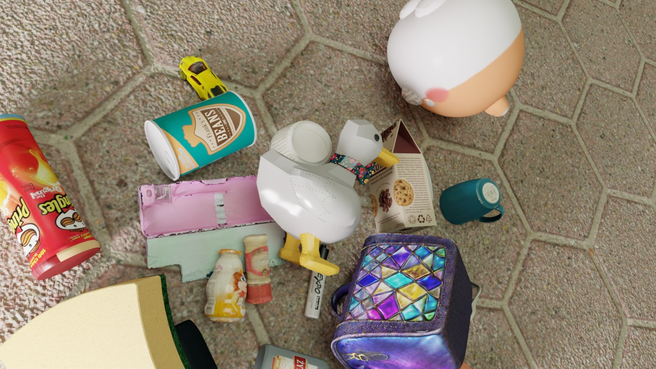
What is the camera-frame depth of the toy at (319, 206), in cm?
76.8
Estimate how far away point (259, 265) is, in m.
0.728
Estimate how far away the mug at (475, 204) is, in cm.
95.9
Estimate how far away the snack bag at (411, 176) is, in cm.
89.8
